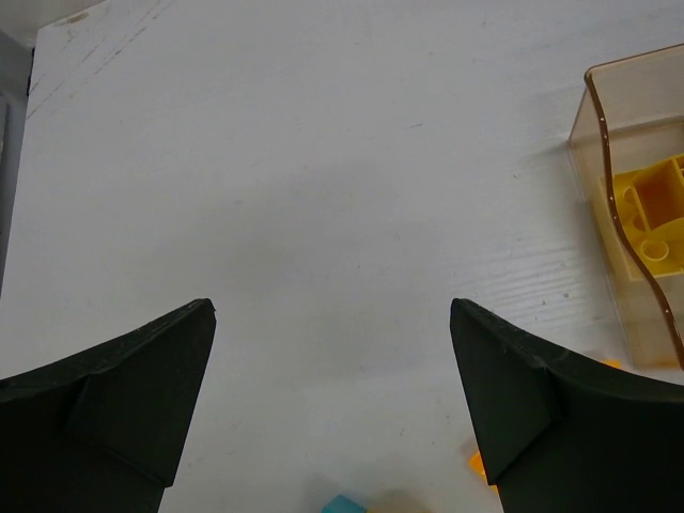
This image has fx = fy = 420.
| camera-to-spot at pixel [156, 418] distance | 10.5 cm |
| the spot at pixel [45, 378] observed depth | 7.9 cm |
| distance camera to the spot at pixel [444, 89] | 31.1 cm |
